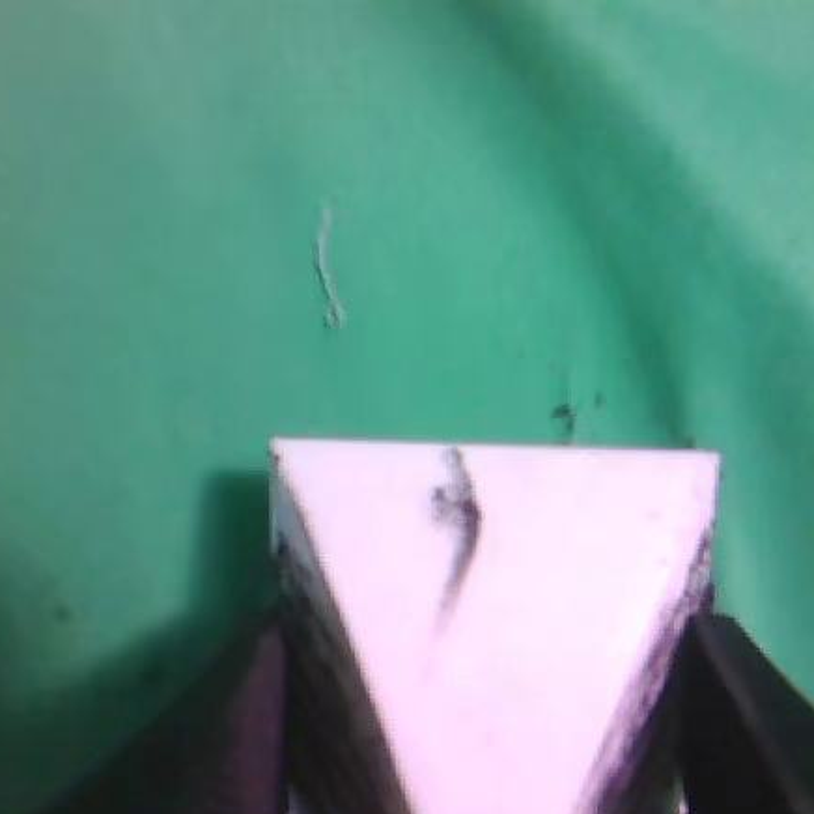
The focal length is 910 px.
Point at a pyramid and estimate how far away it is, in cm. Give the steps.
Pixel: (490, 602)
Edge pixels: (290, 665), (677, 677)
Size in pixels = sqrt((677 - 290)^2 + (677 - 665)^2) = 387 px
Actual size ≈ 4.6 cm
Depth = focal length * actual size / size in pixels = 910 * 4.6 / 387 = 10.8 cm
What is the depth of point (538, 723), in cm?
10.4
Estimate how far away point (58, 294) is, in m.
0.145
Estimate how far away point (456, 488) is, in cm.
11.5
